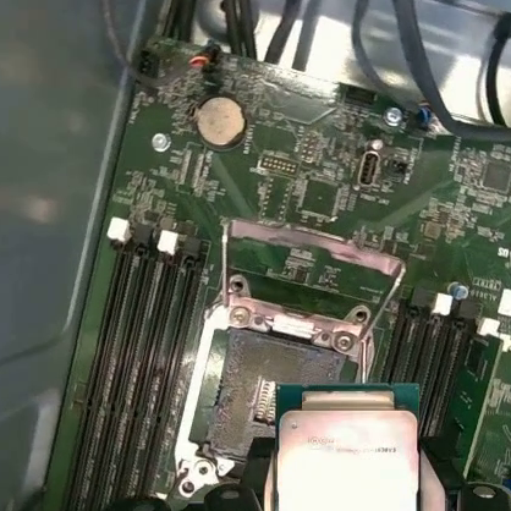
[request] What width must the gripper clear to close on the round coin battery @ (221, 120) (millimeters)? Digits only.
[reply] 21
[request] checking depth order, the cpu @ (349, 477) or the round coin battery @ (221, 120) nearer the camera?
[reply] cpu
